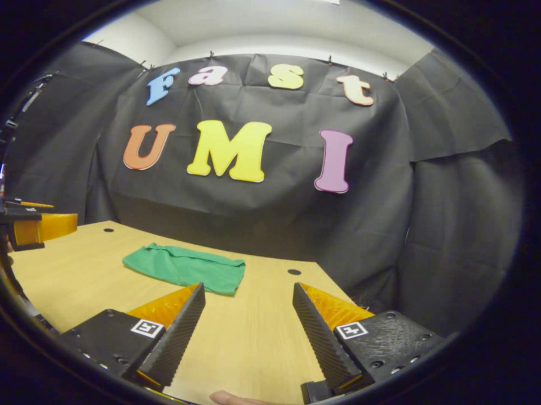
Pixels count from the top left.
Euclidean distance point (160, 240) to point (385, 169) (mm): 1128
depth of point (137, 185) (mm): 718
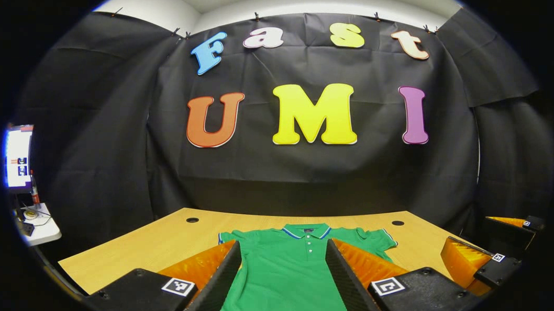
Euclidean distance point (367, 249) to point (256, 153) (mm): 533
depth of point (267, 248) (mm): 391
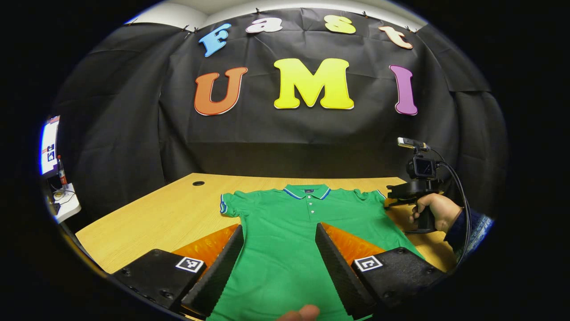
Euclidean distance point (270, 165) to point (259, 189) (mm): 143
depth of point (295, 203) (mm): 393
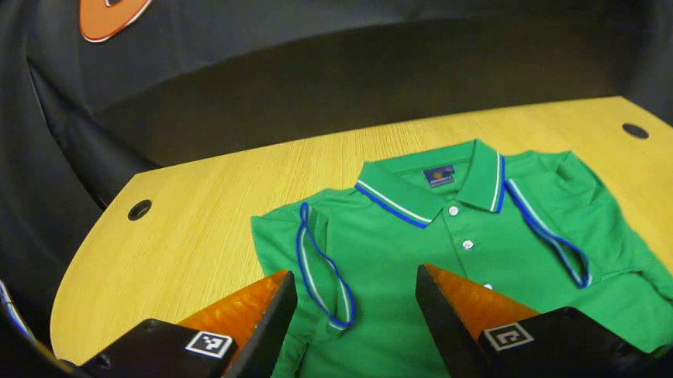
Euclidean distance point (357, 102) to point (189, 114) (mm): 261
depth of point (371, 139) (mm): 363
